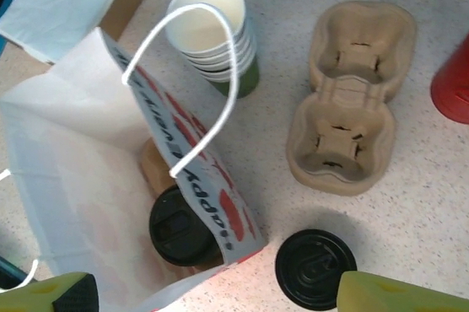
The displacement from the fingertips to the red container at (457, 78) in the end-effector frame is 26 centimetres to the right, 0 centimetres up and 29 centimetres forward.
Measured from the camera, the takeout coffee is 34 centimetres away.
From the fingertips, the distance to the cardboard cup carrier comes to 32 centimetres.
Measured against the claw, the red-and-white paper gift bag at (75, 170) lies left.
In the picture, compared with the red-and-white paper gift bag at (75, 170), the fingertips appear lower.
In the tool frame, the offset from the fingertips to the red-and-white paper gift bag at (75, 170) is 14 centimetres to the left, 8 centimetres down and 23 centimetres forward.
